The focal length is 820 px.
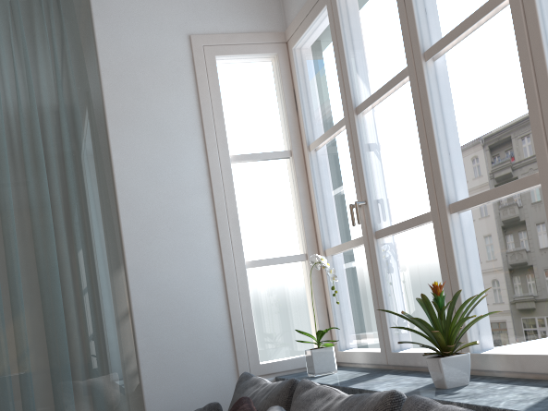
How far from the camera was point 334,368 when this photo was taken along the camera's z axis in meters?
3.59

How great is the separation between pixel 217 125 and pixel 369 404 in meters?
2.30

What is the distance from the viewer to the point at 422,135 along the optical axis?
2837mm

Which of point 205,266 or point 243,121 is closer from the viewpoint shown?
point 205,266

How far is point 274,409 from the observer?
8.33 ft

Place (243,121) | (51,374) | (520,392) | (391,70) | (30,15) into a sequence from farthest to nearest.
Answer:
(243,121), (391,70), (30,15), (51,374), (520,392)

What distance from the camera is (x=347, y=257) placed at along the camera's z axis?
34789 millimetres

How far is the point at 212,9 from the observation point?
4173 mm

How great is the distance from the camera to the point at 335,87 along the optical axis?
1075 inches

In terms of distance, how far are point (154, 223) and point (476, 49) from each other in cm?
2332

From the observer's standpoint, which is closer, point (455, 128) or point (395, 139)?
point (395, 139)

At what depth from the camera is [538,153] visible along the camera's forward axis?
2.17 m

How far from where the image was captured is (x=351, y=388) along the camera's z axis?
2887 millimetres

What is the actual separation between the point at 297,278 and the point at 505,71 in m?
11.5

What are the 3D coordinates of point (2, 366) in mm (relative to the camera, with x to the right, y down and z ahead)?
(-1187, 707, 3662)

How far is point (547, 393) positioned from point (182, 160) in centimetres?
242

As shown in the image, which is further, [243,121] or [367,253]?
[243,121]

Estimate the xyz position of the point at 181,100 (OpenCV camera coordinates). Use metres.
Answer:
(-0.45, -0.51, 4.06)

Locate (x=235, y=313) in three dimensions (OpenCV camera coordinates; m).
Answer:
(-0.19, 0.52, 3.94)

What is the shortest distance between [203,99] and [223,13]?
1.53 feet

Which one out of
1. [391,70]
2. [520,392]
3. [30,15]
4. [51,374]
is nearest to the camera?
[520,392]

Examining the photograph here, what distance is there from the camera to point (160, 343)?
12.6 feet

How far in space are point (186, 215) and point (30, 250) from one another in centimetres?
72
